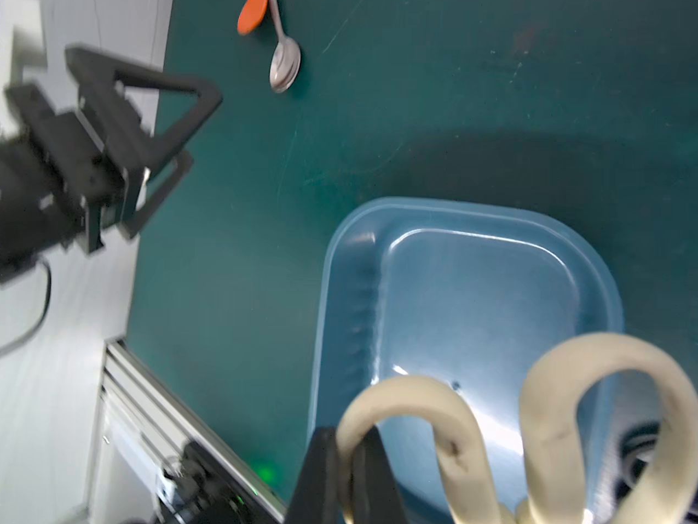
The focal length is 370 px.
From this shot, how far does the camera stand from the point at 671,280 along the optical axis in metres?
0.217

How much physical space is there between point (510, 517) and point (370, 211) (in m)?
0.170

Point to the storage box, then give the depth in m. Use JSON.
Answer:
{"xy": [478, 292], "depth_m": 0.260}

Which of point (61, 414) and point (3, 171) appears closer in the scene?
point (3, 171)

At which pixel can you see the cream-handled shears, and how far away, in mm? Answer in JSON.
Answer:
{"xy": [415, 393], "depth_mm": 89}

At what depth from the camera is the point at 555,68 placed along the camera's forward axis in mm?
238

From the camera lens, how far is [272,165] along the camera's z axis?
35.1 centimetres

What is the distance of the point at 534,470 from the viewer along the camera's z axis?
3.84 inches

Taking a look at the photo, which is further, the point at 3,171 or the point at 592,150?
the point at 592,150

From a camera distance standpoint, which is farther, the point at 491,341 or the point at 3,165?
the point at 491,341

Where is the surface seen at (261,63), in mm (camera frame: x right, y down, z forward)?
(-88, -184, 353)

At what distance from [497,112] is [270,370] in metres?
0.285

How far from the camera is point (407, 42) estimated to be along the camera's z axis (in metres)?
0.283

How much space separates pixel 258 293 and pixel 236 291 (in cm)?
3.2

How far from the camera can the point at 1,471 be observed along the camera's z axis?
18.05 inches

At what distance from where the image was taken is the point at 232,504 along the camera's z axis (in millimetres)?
372

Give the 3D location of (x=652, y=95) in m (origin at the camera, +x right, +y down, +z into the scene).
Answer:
(0.169, -0.088, 0.217)

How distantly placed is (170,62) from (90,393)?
447 millimetres

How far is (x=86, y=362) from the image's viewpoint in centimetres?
49.8
